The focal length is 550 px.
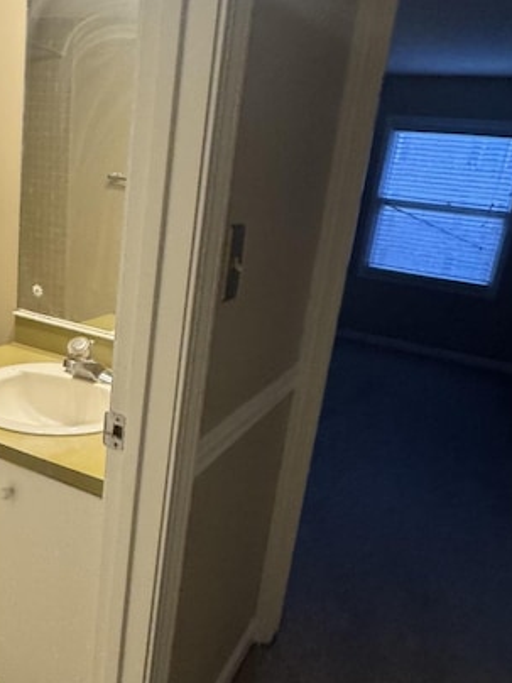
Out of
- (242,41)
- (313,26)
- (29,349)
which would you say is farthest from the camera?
(29,349)

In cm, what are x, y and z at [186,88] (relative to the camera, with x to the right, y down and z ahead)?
(-10, -32, 70)

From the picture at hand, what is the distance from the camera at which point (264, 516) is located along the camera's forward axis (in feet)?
4.90

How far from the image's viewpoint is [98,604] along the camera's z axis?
0.91 m

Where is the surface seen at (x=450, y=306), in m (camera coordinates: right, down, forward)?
(1.63, -0.29, 5.18)

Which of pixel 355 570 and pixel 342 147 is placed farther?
pixel 355 570

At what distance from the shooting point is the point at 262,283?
1071mm

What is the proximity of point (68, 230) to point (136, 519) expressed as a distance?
1.03 metres

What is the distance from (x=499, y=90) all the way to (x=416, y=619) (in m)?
4.20

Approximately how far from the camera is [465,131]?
4878mm

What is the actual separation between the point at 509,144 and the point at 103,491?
190 inches

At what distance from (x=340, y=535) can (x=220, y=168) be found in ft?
6.31

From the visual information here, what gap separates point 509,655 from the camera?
1.86m

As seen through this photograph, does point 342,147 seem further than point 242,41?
Yes

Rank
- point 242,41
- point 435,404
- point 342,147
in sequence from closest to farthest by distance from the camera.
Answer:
point 242,41 < point 342,147 < point 435,404

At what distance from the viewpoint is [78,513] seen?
1042 millimetres

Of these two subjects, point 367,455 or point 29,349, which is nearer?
point 29,349

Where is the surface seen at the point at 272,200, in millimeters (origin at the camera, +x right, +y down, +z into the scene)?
(20, -256, 1028)

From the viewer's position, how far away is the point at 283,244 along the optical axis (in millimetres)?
1144

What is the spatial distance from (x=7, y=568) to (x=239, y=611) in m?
0.63

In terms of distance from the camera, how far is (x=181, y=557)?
3.04 feet

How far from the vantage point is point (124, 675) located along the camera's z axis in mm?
927

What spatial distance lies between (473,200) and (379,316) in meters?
1.24
